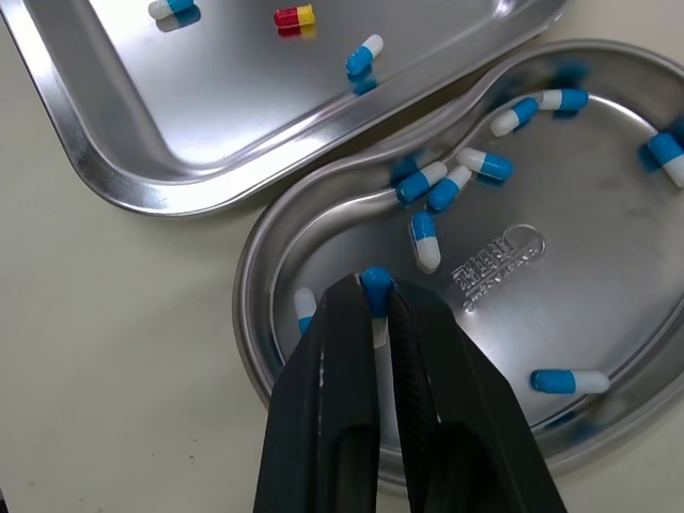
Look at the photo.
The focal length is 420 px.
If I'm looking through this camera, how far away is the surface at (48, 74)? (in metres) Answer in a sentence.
I'd estimate 0.155 meters.
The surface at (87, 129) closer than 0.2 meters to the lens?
Yes
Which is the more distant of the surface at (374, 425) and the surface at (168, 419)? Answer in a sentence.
I think the surface at (168, 419).
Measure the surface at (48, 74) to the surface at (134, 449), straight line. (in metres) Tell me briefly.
Approximately 0.141 meters.
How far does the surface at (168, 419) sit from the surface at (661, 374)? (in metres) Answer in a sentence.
They're about 0.161 meters apart.
